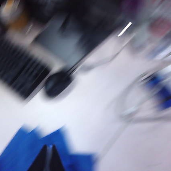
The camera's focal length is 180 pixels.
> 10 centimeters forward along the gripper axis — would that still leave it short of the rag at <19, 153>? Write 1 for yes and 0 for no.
1
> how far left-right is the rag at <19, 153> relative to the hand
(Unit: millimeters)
118 millimeters left.
